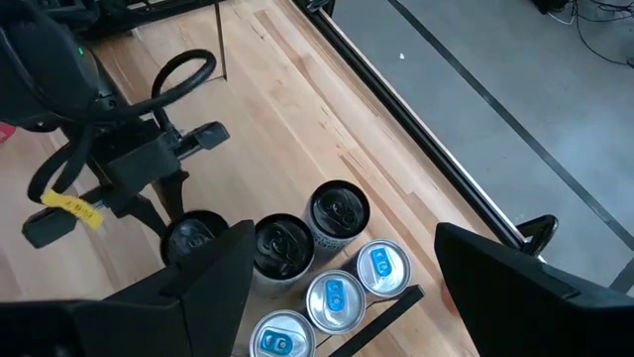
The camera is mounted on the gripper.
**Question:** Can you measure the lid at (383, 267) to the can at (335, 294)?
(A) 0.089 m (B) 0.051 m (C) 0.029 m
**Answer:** B

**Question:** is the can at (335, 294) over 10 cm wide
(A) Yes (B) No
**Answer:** B

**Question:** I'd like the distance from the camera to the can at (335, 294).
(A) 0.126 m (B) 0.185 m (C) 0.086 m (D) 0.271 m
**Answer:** D

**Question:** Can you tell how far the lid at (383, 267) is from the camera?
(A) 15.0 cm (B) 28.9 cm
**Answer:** B

